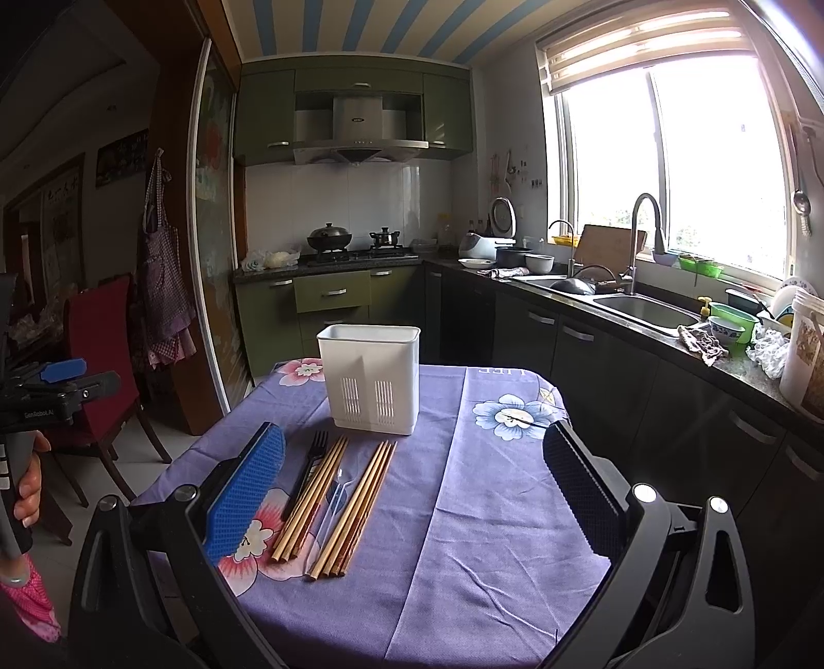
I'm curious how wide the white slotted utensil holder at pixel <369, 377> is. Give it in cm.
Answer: 14.4 cm
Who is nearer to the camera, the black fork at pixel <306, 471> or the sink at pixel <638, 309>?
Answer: the black fork
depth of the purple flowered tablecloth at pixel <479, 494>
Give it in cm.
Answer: 36.1 cm
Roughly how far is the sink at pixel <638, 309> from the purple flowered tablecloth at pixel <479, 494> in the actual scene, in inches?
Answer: 43.3 in
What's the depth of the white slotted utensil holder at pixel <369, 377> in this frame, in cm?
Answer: 45.5 cm
